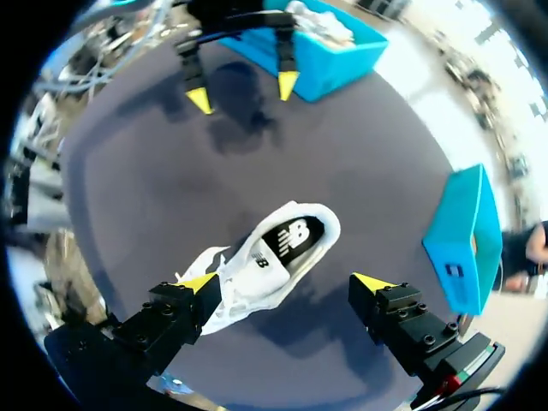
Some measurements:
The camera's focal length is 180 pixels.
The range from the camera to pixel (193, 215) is 10.6 inches.
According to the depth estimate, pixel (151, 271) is 9.6 inches from the camera.
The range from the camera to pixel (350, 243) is 12.2 inches.
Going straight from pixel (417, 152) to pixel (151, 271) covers 26.2 inches.
